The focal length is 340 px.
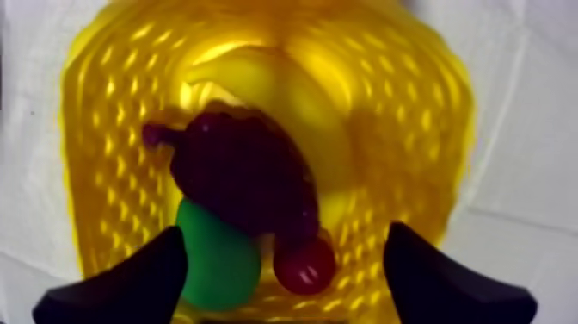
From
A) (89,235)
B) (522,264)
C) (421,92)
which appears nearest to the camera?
(89,235)

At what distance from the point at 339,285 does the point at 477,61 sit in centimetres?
20.1

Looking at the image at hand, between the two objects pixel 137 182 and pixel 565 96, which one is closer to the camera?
pixel 137 182

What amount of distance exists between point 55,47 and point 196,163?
150mm

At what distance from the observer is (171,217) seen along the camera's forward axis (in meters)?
0.22

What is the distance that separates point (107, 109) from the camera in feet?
0.47

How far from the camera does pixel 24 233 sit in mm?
231

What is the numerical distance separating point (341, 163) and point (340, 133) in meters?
0.02

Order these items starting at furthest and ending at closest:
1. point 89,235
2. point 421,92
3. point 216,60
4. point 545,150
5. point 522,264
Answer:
point 522,264 > point 545,150 > point 216,60 > point 421,92 > point 89,235

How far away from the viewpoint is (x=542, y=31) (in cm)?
22.1

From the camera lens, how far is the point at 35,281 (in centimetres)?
24.7

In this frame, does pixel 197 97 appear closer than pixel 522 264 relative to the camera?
Yes

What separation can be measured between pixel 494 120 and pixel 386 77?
0.13 metres

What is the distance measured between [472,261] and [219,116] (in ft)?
0.87

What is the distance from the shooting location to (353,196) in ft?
0.76

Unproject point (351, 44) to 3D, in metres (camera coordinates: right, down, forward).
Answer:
(0.030, -0.068, 0.182)

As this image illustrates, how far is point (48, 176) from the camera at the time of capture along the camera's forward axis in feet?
0.72

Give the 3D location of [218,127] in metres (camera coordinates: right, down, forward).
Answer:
(-0.046, -0.020, 0.189)

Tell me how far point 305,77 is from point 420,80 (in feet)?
0.25

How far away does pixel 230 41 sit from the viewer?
192 millimetres

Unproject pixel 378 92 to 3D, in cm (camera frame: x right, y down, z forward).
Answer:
(4.9, -4.3, 19.8)

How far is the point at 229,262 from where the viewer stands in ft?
0.64

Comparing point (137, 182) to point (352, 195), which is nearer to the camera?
point (137, 182)
